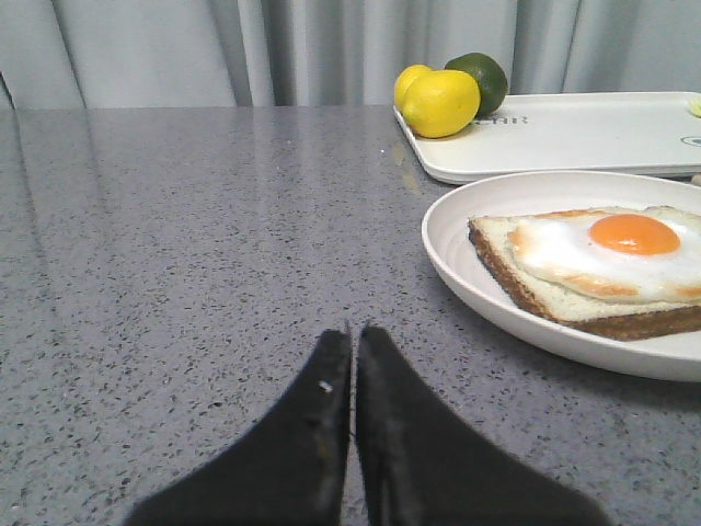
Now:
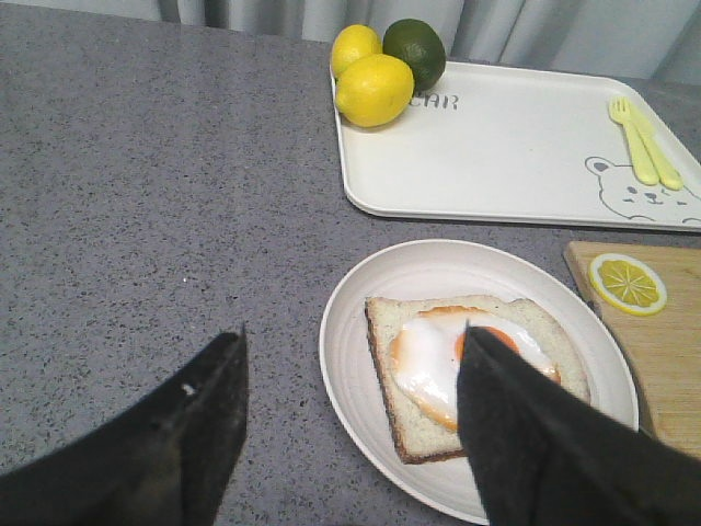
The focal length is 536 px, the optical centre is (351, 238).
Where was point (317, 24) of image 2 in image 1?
[377, 95]
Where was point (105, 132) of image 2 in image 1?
[187, 163]
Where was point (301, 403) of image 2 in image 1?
[411, 312]
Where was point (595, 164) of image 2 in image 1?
[693, 140]
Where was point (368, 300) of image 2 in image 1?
[471, 220]
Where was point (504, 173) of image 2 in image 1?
[595, 152]
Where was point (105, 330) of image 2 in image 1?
[185, 272]
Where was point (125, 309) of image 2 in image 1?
[206, 258]
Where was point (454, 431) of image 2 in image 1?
[611, 295]
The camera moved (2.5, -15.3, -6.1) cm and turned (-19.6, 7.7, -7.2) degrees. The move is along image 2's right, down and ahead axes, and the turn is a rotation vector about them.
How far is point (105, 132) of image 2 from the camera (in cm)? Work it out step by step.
Same point in image 1: (187, 163)
Lens distortion: small
With the camera's turn undone = (187, 163) rotated by (19.6, -7.7, 7.2) degrees = (102, -83)
Disparity in y = -83 - 132 = -215 px
Pixels from centre = -83 - 238 = -321 px
Depth = (focal length * move down - pixels from centre * move ahead) / disparity = (536 * (-15.3) - (-321) * (-6.1)) / (-215) = (-8200.8 - 1958.1) / (-215) = -10158.9 / (-215) = 47.3 cm
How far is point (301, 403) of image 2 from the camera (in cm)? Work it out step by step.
Same point in image 1: (411, 312)
Lens distortion: small
With the camera's turn undone = (411, 312) rotated by (19.6, -7.7, 7.2) degrees = (340, 129)
Disparity in y = 129 - 403 = -274 px
Pixels from centre = 129 - 238 = -109 px
Depth = (focal length * move down - pixels from centre * move ahead) / disparity = (536 * (-15.3) - (-109) * (-6.1)) / (-274) = (-8200.8 - 664.9) / (-274) = -8865.7 / (-274) = 32.4 cm
